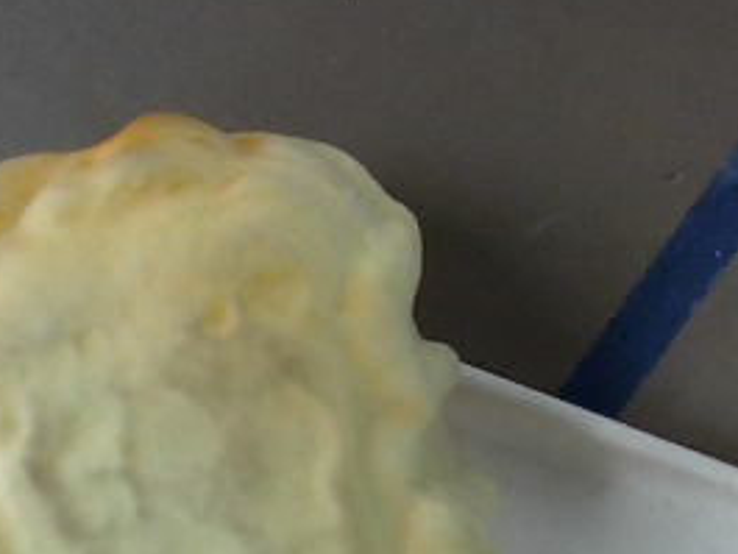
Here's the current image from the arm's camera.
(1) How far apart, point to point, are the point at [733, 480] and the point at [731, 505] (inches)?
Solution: Approximately 0.2 inches
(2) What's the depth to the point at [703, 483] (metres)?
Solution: Approximately 0.197 metres
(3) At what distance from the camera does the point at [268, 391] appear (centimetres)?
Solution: Approximately 15.6 centimetres
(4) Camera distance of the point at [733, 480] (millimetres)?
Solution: Approximately 195 millimetres
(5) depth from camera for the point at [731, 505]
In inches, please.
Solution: Approximately 7.8 inches
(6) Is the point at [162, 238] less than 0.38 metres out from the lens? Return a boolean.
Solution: True
